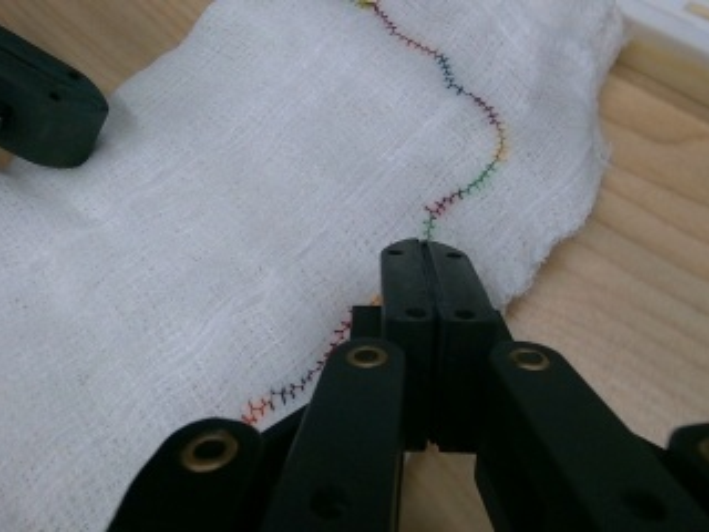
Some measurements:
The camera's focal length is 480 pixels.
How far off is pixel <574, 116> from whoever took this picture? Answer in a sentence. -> It's about 136 mm away.
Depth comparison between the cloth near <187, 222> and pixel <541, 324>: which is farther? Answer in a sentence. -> The cloth near <187, 222> is deeper.
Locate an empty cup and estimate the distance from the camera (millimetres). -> The camera can't see the empty cup from here.
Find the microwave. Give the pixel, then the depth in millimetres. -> I don't see any microwave in this image.
